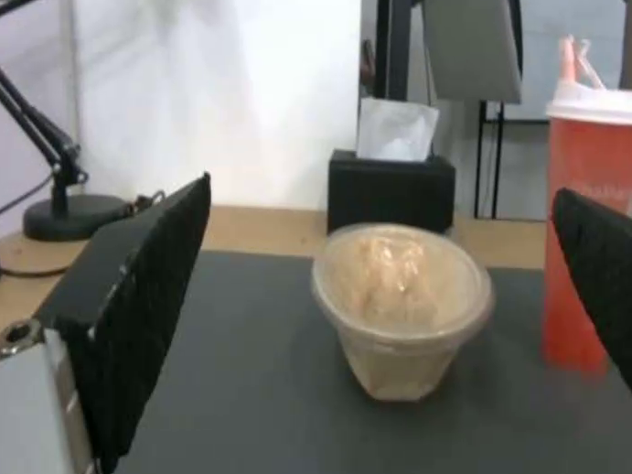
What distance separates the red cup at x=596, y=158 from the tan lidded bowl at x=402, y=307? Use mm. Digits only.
190
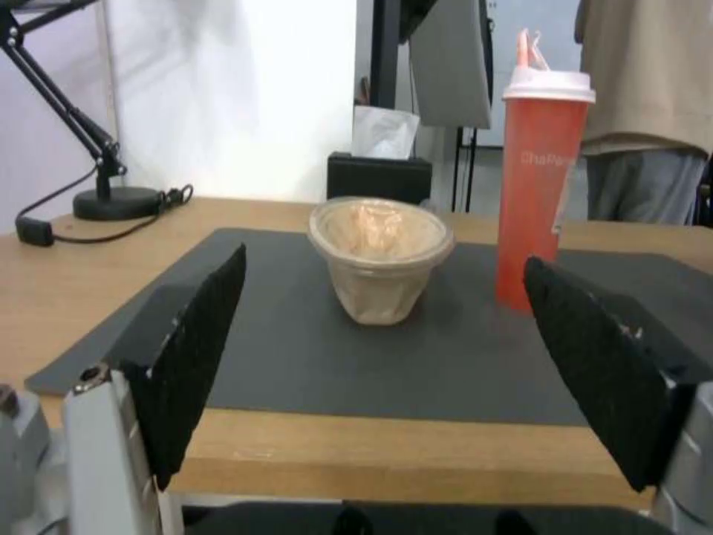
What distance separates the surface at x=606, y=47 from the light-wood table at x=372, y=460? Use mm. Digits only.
1224
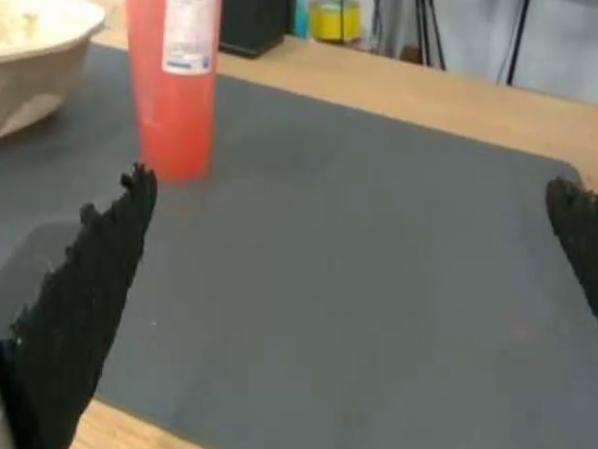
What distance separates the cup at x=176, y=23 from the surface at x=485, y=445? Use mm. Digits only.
274
